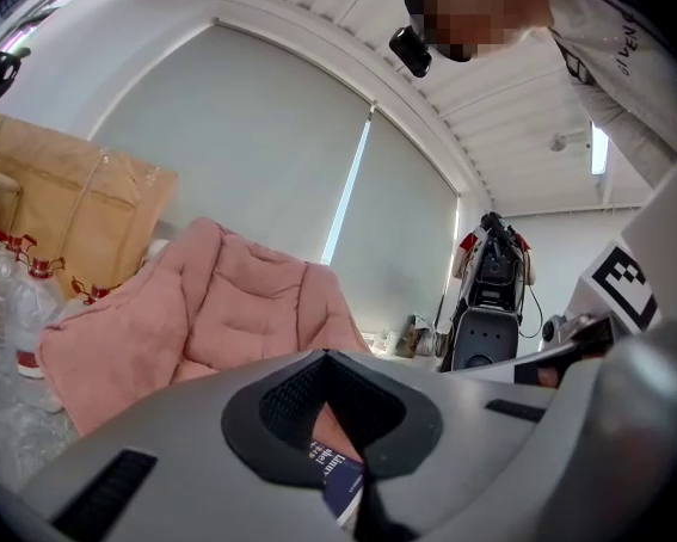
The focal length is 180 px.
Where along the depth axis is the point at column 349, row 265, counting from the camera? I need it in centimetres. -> The range from the camera to the point at column 349, row 265 is 123.7 centimetres.
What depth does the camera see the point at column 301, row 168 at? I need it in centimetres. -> Along the camera's viewing axis, the point at column 301, row 168 is 102.1 centimetres out.
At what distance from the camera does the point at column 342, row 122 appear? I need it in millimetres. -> Along the camera's viewing axis, the point at column 342, row 122 is 1164 millimetres out.
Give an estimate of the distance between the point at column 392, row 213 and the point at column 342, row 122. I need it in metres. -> The point at column 392, row 213 and the point at column 342, row 122 sit about 0.844 metres from each other.
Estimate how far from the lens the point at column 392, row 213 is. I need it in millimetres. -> The z-distance from the camera to the point at column 392, row 213 is 1456 millimetres.
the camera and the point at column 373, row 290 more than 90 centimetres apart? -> Yes
